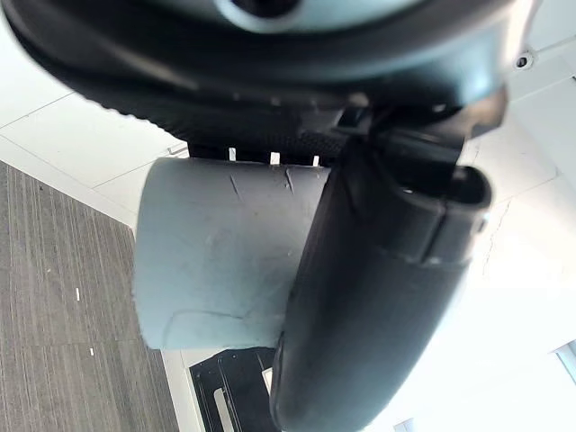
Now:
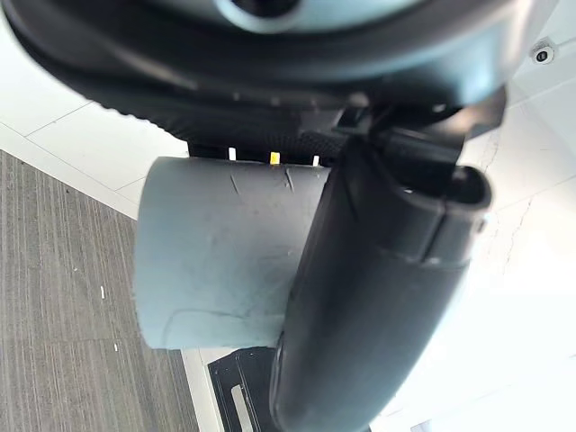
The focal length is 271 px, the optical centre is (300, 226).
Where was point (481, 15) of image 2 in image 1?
on the gripper
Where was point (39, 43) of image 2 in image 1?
on the gripper
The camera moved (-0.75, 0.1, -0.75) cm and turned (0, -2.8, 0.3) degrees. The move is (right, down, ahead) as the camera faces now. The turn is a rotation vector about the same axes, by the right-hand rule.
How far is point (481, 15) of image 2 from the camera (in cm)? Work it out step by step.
Match in image 1: it moves with the camera, so can't triangulate
Depth: about 3.9 cm
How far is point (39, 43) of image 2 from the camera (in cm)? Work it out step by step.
Match in image 1: it moves with the camera, so can't triangulate
Depth: about 4.3 cm
